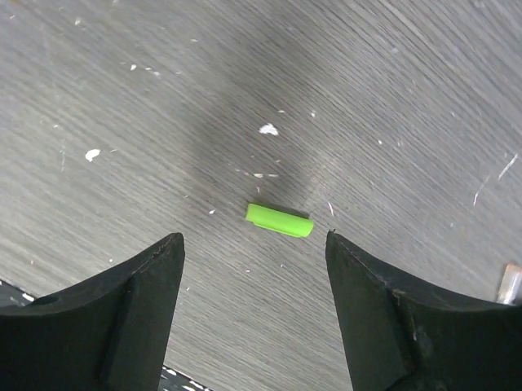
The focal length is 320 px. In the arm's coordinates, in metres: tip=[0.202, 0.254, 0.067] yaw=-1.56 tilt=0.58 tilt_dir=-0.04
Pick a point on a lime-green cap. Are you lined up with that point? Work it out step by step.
Lime-green cap: pixel (265, 217)
Where the gripper would land: (250, 203)
Gap right in the picture ≈ 0.009 m
Gap up in the picture ≈ -0.009 m
Picture right, in the arm's axes = (cos(yaw), sin(yaw)) = (cos(-1.56), sin(-1.56)) = (0.011, -1.000)
Picture up, in the arm's axes = (-sin(yaw), cos(yaw)) = (1.000, 0.011)
Move = gap right · picture right + gap up · picture up = 0.009 · (0.011, -1.000) + (-0.009) · (1.000, 0.011) = (-0.009, -0.009) m
New position = tip + move = (0.202, 0.254) + (-0.009, -0.009) = (0.193, 0.245) m
Distance to move = √((-0.009)² + (-0.009)²) = 0.013 m
Lined up (within 0.02 m)? 0.013 < 0.02, so yes
